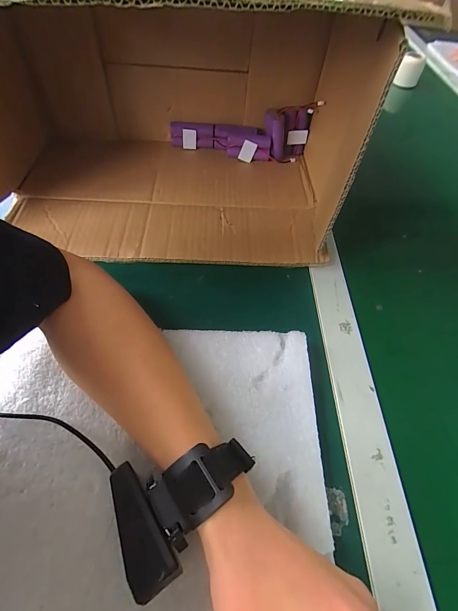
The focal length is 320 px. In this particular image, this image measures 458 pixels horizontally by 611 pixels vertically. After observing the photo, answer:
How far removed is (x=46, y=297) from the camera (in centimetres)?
23.9

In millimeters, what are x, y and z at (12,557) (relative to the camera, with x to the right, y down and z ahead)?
(-139, 162, 207)

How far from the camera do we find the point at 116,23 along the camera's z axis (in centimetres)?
32.8

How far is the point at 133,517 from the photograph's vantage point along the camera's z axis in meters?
0.198

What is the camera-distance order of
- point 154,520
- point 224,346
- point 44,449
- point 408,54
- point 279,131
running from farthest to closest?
point 408,54 > point 279,131 > point 224,346 > point 44,449 > point 154,520

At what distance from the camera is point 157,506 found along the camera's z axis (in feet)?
0.651

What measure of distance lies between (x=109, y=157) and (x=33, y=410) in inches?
14.92

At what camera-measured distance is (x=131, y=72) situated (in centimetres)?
43.6

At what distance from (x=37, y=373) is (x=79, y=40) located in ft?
1.175

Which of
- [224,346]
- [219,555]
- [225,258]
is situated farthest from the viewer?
[225,258]

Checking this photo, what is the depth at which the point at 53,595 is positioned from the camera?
0.199m

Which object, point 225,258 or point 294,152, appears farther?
point 294,152

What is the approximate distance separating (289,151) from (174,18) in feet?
0.834

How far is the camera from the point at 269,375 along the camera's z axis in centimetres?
28.6

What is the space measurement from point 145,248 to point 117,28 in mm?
236

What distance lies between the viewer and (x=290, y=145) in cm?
50.0

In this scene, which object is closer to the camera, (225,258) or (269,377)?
(269,377)

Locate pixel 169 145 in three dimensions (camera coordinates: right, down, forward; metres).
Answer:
(-0.095, -0.256, 0.502)

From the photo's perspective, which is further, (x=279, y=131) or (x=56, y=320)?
(x=279, y=131)

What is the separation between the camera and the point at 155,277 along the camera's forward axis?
361 mm

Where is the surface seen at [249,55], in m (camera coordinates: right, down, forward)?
(0.028, -0.334, 0.417)

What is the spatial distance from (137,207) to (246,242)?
15.6cm

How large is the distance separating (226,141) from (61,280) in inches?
14.29
